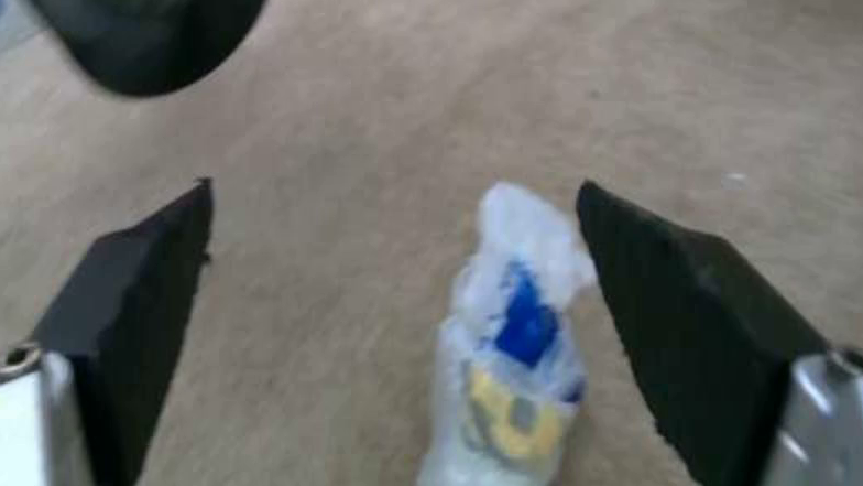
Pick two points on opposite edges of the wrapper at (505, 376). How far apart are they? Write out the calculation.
Actual size ~ 7.7 cm
Edges: (435, 365), (583, 389)
Apparent size = sqrt((583 - 435)**2 + (389 - 365)**2) = 150 px
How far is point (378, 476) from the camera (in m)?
0.300
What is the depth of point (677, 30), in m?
0.517
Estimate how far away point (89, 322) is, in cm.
8.7
